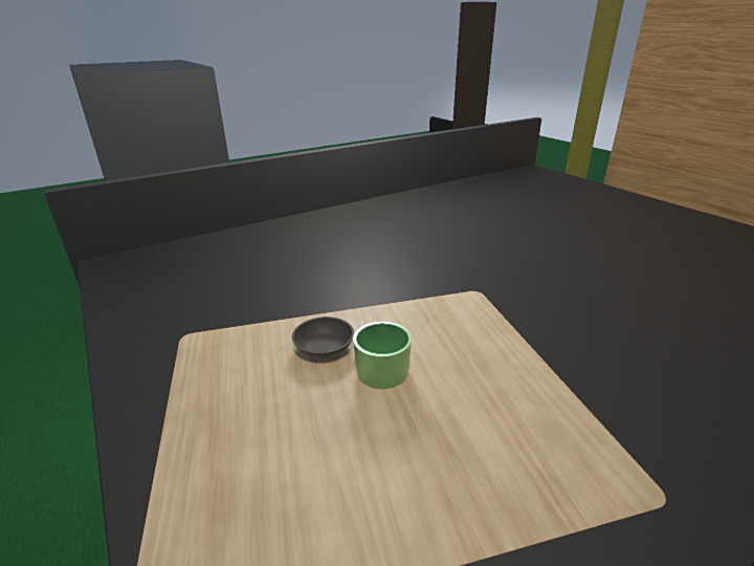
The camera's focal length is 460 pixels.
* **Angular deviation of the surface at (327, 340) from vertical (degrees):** 88
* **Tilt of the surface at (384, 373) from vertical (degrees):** 3
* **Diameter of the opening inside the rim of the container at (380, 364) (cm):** 6.1
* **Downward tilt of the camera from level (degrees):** 29
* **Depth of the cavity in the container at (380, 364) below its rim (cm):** 4.6
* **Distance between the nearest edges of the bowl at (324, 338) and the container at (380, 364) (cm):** 1.7
